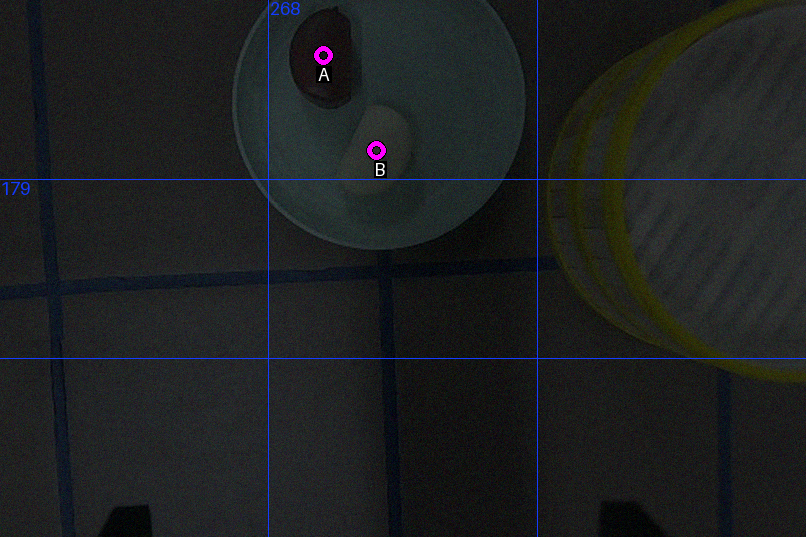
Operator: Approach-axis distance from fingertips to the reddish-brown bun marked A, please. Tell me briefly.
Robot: Looks like 13.2 inches.
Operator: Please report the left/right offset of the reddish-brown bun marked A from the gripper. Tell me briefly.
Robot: Maybe 0.3 inches to the left.
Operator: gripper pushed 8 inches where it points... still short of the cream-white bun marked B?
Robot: Yes
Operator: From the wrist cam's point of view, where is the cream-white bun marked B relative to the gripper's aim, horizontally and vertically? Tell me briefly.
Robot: 1.1 inches to the right and 3.7 inches up, roughly.
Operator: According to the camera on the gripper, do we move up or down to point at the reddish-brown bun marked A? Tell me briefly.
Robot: Nudge it up.
